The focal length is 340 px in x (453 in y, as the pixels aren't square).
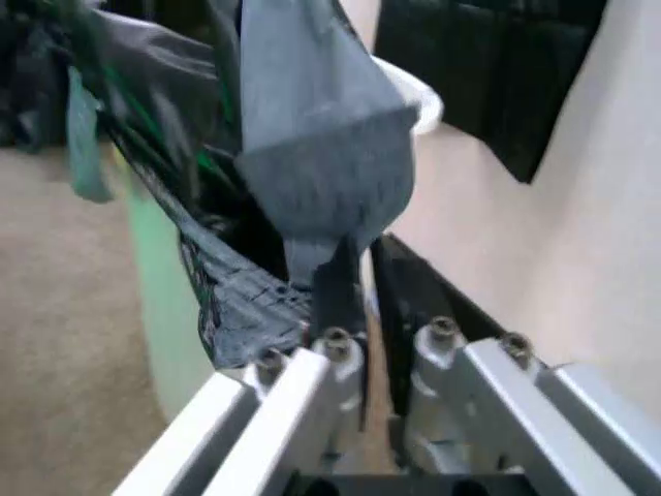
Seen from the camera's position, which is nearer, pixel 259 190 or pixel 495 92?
pixel 259 190

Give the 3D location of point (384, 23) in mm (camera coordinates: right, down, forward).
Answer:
(79, -235, 462)

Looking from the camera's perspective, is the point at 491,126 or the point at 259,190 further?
the point at 491,126

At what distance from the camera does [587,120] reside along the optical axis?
37.0 centimetres

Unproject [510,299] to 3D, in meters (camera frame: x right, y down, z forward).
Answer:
(0.249, 0.048, 0.456)

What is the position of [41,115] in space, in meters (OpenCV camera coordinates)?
(-0.496, -0.178, 0.584)

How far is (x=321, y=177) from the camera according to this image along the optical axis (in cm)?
12.4

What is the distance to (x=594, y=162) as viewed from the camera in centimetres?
37.0

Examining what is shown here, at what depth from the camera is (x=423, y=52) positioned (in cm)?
45.7

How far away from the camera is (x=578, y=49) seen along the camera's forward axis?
0.307 m

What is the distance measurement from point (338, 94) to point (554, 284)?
41.3cm

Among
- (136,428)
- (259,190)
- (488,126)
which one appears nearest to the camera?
(259,190)

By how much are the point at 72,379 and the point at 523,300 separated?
53.1 cm

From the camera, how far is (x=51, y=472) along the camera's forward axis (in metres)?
0.282

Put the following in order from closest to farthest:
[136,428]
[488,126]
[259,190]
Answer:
[259,190], [136,428], [488,126]

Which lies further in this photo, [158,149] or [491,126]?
[491,126]

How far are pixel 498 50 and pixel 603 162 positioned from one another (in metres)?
0.149

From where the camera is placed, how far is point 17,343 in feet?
1.172

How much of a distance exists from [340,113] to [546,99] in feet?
1.027

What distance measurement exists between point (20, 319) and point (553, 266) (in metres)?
0.625

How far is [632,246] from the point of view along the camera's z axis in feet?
1.163

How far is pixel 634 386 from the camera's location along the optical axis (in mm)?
370

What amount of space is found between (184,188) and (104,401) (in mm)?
269
